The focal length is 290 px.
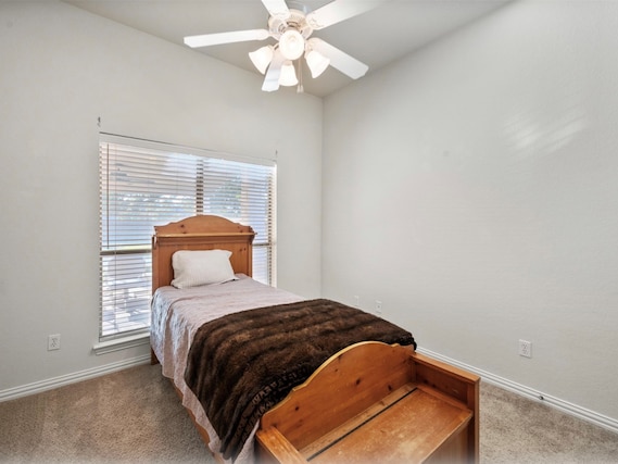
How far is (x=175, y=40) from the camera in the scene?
8.39 ft

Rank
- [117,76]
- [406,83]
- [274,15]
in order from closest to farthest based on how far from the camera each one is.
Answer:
[274,15] → [117,76] → [406,83]

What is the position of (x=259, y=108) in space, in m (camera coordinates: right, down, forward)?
(-0.56, -1.36, 3.19)

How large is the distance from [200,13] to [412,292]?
2985 millimetres

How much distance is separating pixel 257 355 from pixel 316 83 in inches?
123

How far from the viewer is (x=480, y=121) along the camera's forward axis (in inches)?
93.8

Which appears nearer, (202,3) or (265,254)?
(202,3)

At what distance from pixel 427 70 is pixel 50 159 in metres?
3.18

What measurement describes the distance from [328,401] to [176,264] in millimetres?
1809

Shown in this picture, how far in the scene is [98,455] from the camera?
149cm

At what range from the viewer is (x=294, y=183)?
356 centimetres

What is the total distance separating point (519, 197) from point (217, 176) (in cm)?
257

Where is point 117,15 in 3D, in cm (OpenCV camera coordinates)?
(-152, -171, 224)

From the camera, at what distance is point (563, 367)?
202 centimetres

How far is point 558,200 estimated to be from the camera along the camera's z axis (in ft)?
6.61

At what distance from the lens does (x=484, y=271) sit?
7.76ft

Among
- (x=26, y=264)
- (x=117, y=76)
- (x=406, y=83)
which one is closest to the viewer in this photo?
(x=26, y=264)

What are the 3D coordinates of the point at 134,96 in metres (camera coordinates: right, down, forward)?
(-1.49, -1.15, 2.40)

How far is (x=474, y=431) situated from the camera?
135 cm

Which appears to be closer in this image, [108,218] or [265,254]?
[108,218]

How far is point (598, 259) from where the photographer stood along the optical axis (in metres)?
1.88

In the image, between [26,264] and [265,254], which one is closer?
[26,264]

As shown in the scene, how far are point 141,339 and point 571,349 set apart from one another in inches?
126
